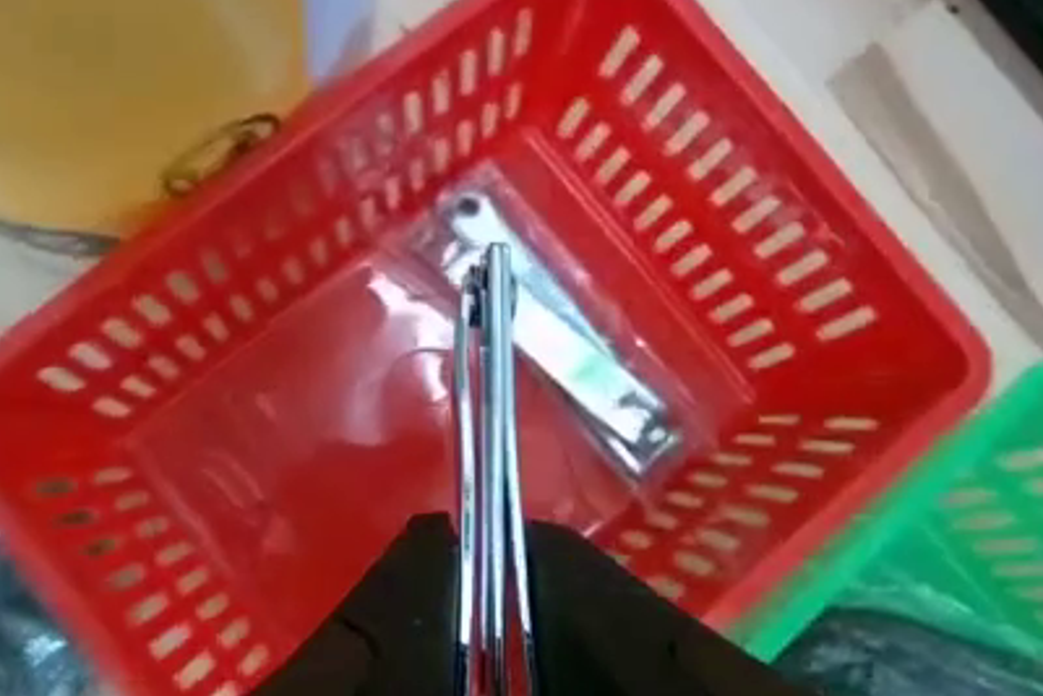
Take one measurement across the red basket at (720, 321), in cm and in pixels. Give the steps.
True size ≈ 15.2 cm
Edges: (108, 674), (812, 140)
Size in the image = sqrt((812 - 108)^2 + (674 - 140)^2) = 884 px
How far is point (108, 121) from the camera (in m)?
0.12
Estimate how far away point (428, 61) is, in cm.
15.3
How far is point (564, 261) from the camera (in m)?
0.20
